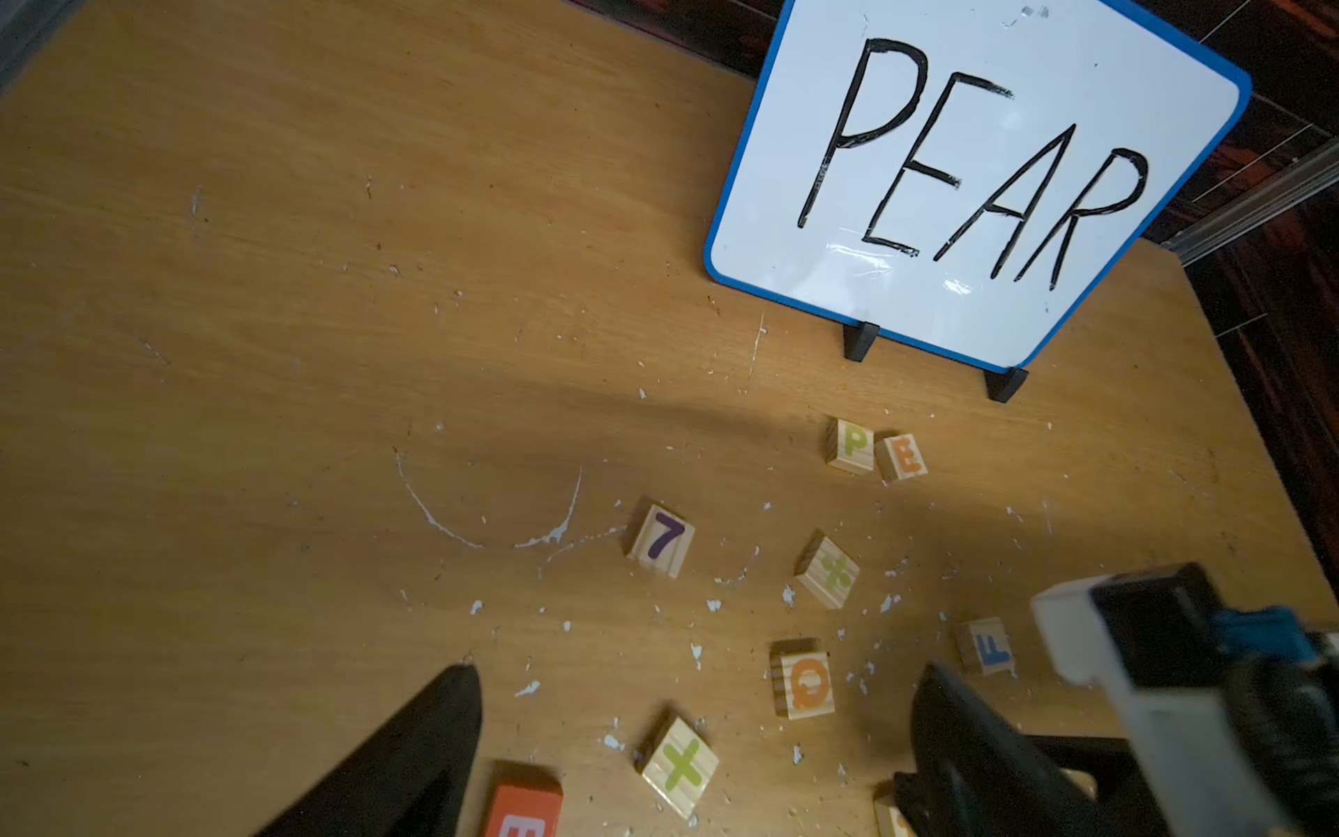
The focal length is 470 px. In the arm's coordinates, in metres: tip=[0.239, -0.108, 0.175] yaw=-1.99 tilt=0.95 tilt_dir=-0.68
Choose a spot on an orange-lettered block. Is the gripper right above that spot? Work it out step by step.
Orange-lettered block: pixel (523, 809)
Going straight down, the gripper lands at: (563, 666)
Gap right in the image ≈ -0.014 m
Gap up in the image ≈ -0.052 m
Image right, in the arm's axes = (cos(yaw), sin(yaw)) = (cos(-1.99), sin(-1.99)) = (-0.407, -0.913)
Image up, in the arm's axes = (-sin(yaw), cos(yaw)) = (0.913, -0.407)
Move = gap right × image right + gap up × image up = -0.014 × (-0.407, -0.913) + (-0.052) × (0.913, -0.407) = (-0.042, 0.034) m
Goal = tip + move = (0.239, -0.108) + (-0.042, 0.034) = (0.197, -0.074) m
Distance to move = √((-0.042)² + 0.034²) = 0.054 m
Lined up (within 0.02 m)? 0.054 ≥ 0.02, so no
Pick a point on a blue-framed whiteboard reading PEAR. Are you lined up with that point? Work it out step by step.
Blue-framed whiteboard reading PEAR: pixel (969, 144)
Going straight down, the gripper lands at: (563, 666)
Gap right in the image ≈ 0.211 m
Gap up in the image ≈ 0.287 m
Image right, in the arm's axes = (cos(yaw), sin(yaw)) = (cos(-1.99), sin(-1.99)) = (-0.407, -0.913)
Image up, in the arm's axes = (-sin(yaw), cos(yaw)) = (0.913, -0.407)
Move = gap right × image right + gap up × image up = 0.211 × (-0.407, -0.913) + 0.287 × (0.913, -0.407) = (0.176, -0.309) m
Goal = tip + move = (0.239, -0.108) + (0.176, -0.309) = (0.415, -0.417) m
Distance to move = √(0.176² + (-0.309)²) = 0.356 m
Lined up (within 0.02 m)? 0.356 ≥ 0.02, so no
